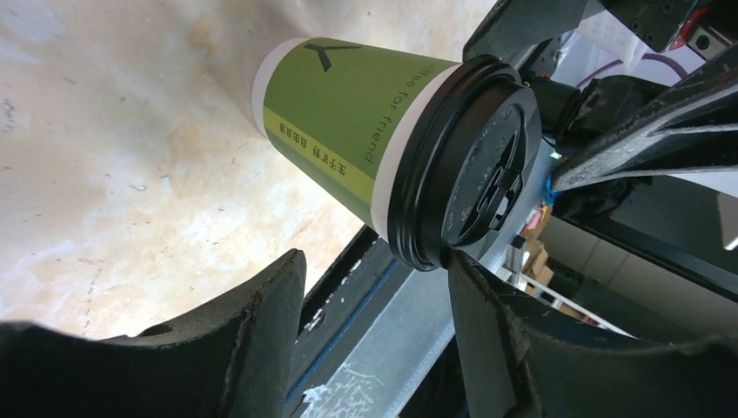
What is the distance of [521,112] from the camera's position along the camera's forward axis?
0.137 meters

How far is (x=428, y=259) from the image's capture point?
13.2 cm

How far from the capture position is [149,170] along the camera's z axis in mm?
168

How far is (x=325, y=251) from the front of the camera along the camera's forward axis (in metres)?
0.309

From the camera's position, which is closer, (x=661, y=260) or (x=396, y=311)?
(x=396, y=311)

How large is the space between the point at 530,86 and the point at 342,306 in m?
0.325

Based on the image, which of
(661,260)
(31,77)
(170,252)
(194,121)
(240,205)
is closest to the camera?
(31,77)

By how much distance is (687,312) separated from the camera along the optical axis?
12.479ft

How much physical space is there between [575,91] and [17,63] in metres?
0.457

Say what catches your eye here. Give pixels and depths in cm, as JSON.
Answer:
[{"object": "cup", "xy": [348, 131], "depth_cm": 13.5}]

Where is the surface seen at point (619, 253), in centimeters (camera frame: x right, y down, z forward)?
(261.9, 47.8, 400.2)

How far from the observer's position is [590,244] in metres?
4.141

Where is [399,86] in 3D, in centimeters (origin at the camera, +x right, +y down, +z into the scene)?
(0.8, -4.2, 13.0)

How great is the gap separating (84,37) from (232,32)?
0.057m

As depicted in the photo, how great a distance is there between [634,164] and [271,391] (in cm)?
15.3

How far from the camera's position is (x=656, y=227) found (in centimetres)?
383.7

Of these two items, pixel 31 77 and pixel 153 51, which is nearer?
pixel 31 77

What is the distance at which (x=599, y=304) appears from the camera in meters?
4.096
